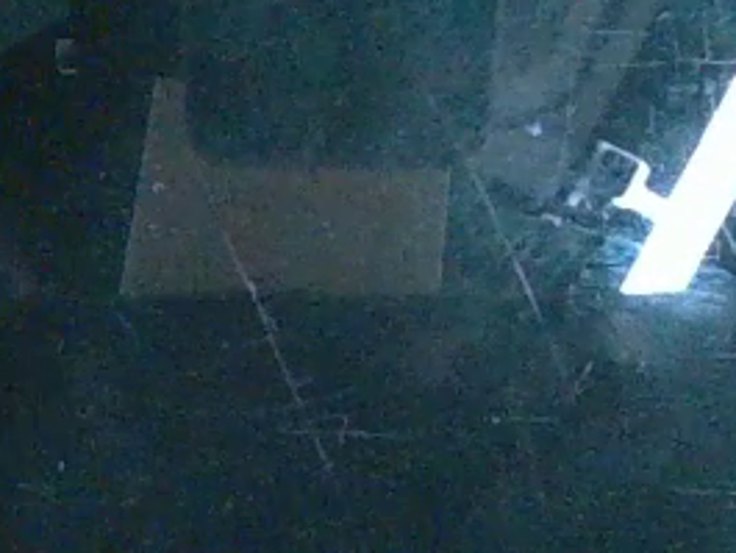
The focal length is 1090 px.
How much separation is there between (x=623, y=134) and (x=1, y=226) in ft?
0.138

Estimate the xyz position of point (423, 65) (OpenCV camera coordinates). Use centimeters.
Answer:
(0.4, -1.4, 7.2)

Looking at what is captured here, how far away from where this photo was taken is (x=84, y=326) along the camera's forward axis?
0.074 meters

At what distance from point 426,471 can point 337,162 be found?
0.023m

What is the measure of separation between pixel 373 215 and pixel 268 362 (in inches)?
0.50

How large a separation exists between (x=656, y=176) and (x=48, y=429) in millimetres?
45

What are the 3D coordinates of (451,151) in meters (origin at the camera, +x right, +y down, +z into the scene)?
(0.005, -0.008, 0.073)

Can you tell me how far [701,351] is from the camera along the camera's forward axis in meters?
0.078

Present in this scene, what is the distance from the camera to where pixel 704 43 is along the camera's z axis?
0.239 feet

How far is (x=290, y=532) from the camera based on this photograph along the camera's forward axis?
79mm

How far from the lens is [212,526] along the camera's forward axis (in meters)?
0.078

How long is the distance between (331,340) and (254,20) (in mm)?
22

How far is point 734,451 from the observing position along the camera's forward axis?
80 mm

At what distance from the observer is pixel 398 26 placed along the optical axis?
0.234 feet

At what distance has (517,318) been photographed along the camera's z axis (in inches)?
2.99

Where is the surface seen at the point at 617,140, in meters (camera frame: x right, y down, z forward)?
(0.017, -0.009, 0.074)

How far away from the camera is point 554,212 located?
0.074 metres

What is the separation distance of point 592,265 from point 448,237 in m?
0.010
